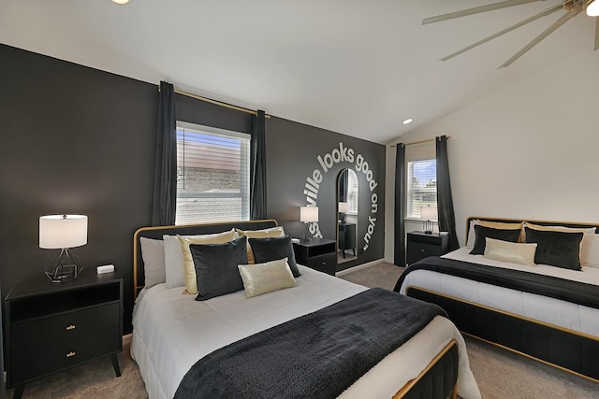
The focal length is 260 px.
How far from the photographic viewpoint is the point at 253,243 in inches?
96.5

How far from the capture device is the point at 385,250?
5.52 metres

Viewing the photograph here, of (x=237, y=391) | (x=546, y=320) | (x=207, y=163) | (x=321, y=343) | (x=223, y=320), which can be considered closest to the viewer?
(x=237, y=391)

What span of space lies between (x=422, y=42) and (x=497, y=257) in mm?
2594

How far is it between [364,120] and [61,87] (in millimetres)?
3587

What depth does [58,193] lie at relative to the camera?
7.04ft

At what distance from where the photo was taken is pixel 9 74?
77.4 inches

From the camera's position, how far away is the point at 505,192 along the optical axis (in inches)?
160

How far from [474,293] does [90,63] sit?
13.1 ft

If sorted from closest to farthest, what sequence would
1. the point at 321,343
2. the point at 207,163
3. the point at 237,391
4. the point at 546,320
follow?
the point at 237,391, the point at 321,343, the point at 546,320, the point at 207,163

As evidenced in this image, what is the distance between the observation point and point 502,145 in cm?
409

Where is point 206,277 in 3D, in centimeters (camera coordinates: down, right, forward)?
(60, -72, 203)

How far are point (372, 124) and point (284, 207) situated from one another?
2.07 metres

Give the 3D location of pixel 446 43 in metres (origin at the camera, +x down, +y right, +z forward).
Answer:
(-1.55, 1.47, 2.62)

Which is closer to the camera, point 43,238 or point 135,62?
point 43,238

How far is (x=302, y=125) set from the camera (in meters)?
3.94

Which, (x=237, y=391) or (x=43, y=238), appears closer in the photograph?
(x=237, y=391)

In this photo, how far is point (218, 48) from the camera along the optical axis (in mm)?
2268

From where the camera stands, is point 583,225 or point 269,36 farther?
point 583,225

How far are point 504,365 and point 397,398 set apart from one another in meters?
1.69

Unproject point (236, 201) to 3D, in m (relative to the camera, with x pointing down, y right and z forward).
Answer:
(0.02, -0.79, 3.29)

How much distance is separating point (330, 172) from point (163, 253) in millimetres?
2791

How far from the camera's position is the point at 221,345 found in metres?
1.39
